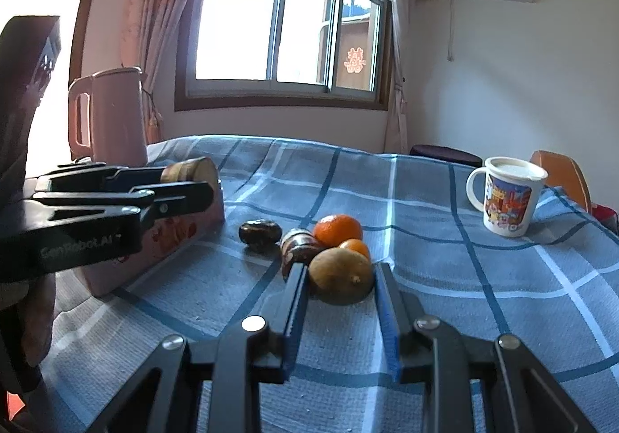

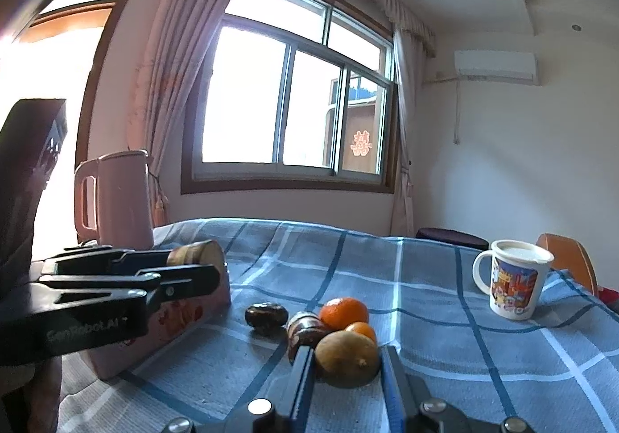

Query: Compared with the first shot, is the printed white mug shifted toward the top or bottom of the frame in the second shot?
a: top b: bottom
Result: b: bottom
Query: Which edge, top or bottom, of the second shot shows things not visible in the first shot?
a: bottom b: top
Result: b: top
